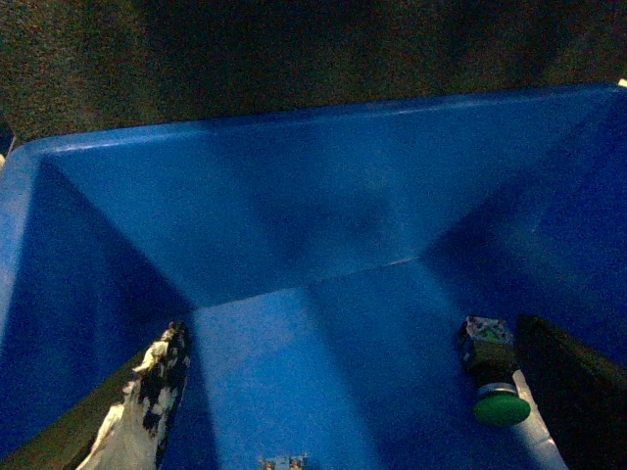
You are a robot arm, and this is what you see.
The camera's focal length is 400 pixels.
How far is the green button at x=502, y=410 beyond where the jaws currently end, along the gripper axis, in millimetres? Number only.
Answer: 98
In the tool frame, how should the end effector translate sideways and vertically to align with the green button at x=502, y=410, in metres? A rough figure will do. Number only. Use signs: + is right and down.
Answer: (0.11, 0.17)
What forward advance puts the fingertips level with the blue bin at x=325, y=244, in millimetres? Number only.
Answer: 213
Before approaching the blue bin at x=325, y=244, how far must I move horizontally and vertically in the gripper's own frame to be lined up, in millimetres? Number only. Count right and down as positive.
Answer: (-5, 100)
